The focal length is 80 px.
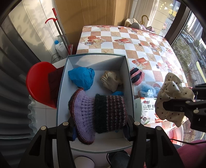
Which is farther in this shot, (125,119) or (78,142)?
(78,142)

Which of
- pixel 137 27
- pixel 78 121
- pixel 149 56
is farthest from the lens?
pixel 137 27

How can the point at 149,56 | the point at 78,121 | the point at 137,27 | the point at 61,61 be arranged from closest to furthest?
1. the point at 78,121
2. the point at 149,56
3. the point at 137,27
4. the point at 61,61

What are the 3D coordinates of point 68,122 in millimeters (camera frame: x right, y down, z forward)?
(-37, 39, 79)

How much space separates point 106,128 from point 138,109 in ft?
0.662

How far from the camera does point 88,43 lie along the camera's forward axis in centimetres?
40.0

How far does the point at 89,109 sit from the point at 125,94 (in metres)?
0.191

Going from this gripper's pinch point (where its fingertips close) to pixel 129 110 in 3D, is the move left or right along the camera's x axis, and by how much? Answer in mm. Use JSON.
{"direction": "right", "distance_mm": 82}

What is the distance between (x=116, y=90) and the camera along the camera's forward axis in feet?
0.974

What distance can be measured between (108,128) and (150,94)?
0.239 m

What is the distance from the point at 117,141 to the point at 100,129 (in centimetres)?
18.7

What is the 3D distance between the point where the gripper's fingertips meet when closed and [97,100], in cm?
4.6

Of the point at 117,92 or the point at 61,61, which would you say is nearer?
the point at 117,92

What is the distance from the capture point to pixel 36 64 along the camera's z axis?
0.395 m

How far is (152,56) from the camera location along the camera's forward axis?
38.0cm

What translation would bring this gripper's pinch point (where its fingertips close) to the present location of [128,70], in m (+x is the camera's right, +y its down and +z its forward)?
(0.084, -0.089, 0.099)

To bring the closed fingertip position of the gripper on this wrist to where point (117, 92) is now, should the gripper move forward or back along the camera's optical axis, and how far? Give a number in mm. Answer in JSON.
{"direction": "forward", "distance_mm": 101}

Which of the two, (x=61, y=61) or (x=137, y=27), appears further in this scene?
(x=61, y=61)

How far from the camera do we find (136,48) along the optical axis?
39.3cm

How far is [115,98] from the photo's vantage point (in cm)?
8.9

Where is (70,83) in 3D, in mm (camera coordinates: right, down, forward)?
(-117, -17, 288)

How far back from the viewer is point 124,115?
78mm

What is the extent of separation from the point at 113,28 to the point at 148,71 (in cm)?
39.7

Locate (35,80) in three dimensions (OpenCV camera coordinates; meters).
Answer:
(-0.444, -0.054, 0.393)

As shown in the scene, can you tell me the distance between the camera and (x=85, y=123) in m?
0.080

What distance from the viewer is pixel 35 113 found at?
78.4 cm

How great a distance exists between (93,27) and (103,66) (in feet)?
1.279
